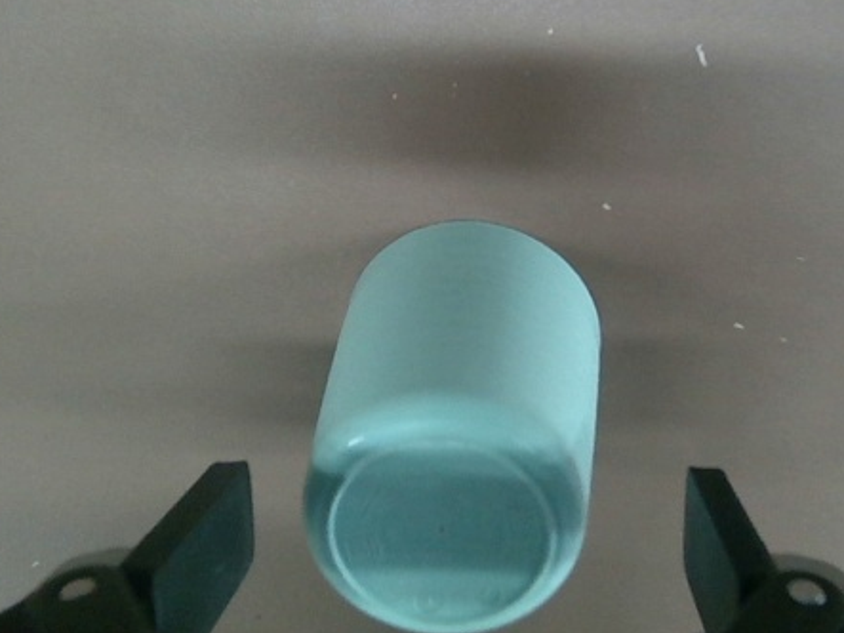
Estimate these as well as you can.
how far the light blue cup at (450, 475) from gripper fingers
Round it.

3 cm.

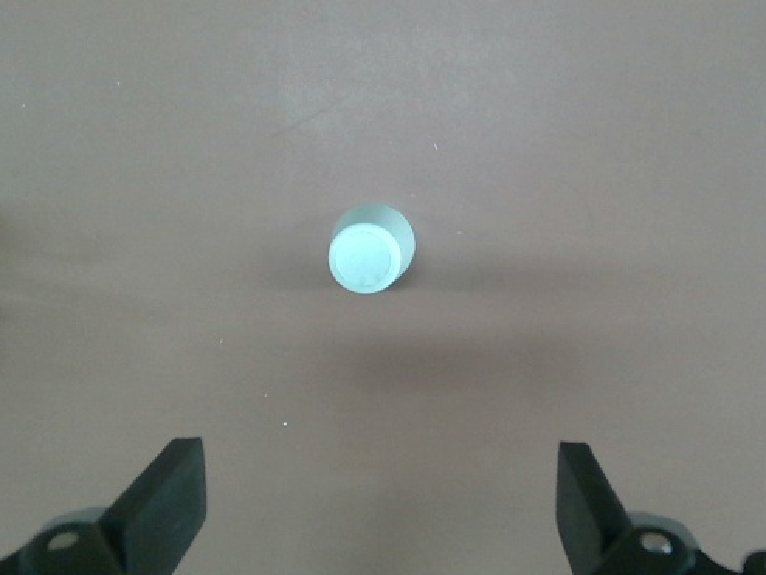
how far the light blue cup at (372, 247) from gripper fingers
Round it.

30 cm.

